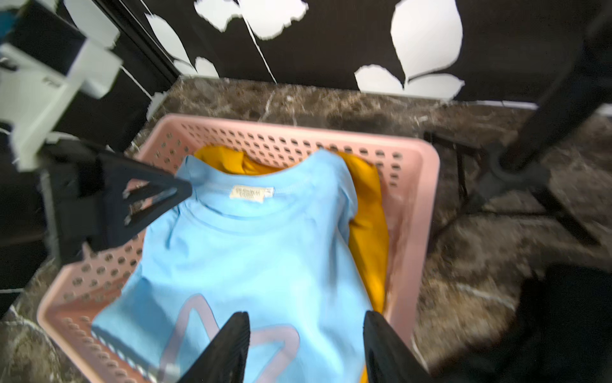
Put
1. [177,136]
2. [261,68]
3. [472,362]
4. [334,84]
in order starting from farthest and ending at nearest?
1. [261,68]
2. [334,84]
3. [177,136]
4. [472,362]

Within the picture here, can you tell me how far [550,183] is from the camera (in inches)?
8.03

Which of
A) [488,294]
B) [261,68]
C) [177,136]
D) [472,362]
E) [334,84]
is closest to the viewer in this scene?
[472,362]

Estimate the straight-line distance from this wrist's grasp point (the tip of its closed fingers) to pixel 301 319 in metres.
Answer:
0.093

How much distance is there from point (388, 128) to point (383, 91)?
7.8cm

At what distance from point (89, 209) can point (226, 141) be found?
6.67 inches

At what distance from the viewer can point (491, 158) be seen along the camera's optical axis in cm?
13.7

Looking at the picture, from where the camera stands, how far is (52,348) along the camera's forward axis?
298mm

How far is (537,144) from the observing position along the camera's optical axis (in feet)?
0.350

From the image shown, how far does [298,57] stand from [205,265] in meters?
0.320

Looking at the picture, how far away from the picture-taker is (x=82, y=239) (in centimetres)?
15.0

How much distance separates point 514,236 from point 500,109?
0.142 m

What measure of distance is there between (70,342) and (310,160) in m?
0.276

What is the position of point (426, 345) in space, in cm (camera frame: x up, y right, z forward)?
(-12.1, 10.8, 18.6)

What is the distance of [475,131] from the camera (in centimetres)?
24.7

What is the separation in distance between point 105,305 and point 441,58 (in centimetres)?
48.8

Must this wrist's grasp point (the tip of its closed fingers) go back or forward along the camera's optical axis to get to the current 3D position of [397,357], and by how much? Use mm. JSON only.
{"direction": "back", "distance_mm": 30}

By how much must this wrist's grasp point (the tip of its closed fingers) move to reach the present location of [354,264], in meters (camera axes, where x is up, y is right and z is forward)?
(-0.003, 0.043, 0.086)

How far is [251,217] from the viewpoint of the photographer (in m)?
0.225

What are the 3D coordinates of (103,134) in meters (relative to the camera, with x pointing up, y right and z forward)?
(0.117, -0.410, 0.439)

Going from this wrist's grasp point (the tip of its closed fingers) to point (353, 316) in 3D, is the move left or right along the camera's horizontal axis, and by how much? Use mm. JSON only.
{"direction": "right", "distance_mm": 38}

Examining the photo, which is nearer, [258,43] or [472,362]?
[472,362]

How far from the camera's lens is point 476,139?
0.243 meters

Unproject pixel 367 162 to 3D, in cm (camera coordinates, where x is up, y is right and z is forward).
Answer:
(3.1, 6.4, 21.0)

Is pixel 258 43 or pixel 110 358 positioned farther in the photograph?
pixel 258 43

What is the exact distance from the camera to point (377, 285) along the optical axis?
0.181 metres

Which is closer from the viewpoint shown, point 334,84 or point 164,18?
point 334,84
